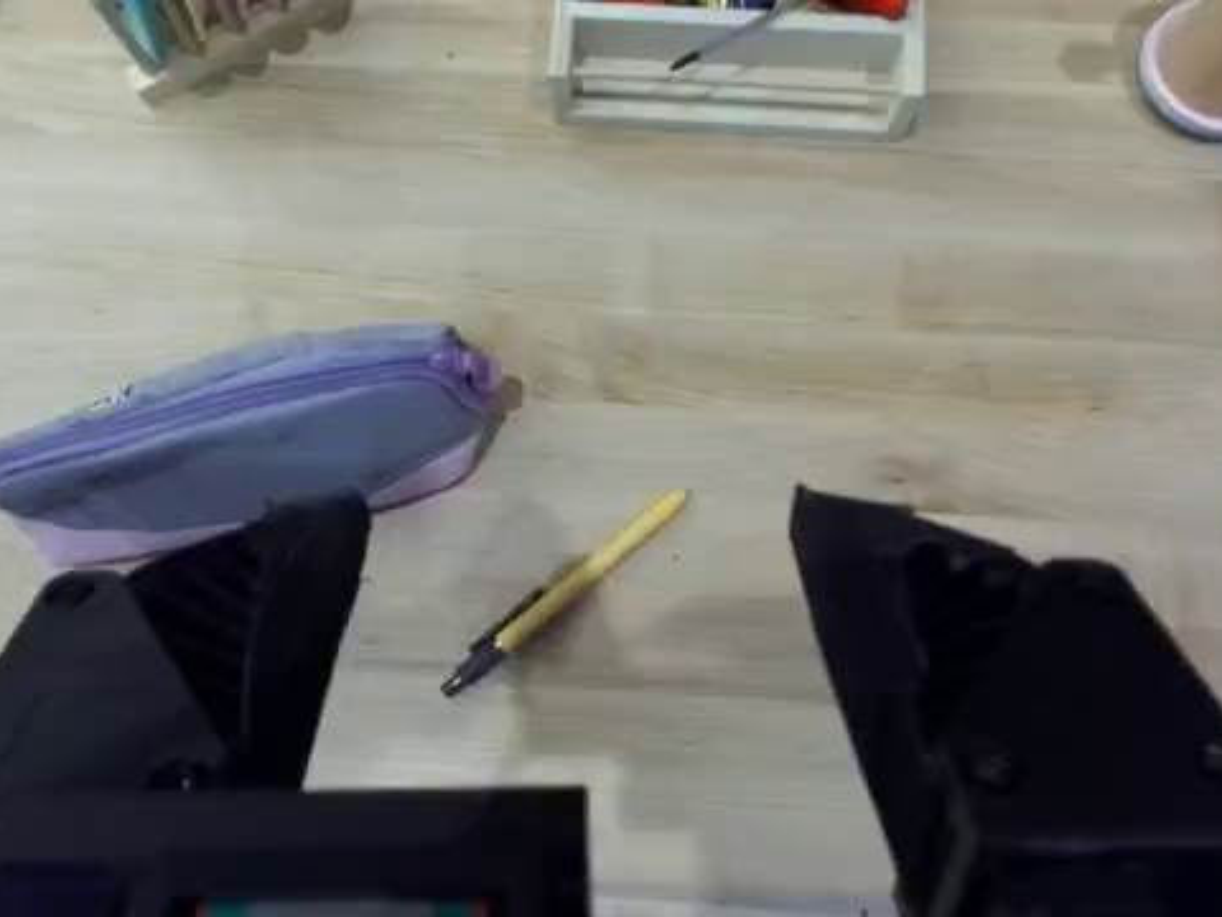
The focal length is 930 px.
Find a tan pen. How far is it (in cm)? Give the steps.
Pixel: (568, 592)
Opposite edges: (444, 689), (685, 490)
Span in pixels = √((685 − 444)² + (689 − 490)²) = 313 px
Physical span ≈ 14.6 cm
Depth = focal length × physical span / span in pixels = 930 × 14.6 / 313 = 43.4 cm
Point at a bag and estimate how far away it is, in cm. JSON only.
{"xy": [235, 434], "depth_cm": 37.1}
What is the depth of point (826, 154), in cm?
48.8
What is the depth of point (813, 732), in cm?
42.4
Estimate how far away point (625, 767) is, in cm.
42.3
